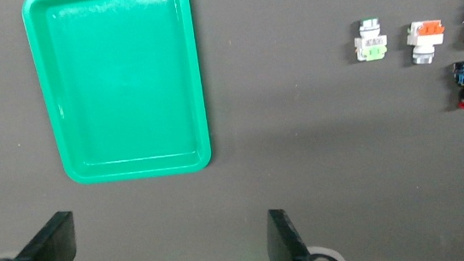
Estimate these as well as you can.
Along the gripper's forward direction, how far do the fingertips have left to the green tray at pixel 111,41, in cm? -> ~39.8 cm
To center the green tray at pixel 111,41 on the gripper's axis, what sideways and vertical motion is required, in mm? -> 126 mm to the left, 137 mm up
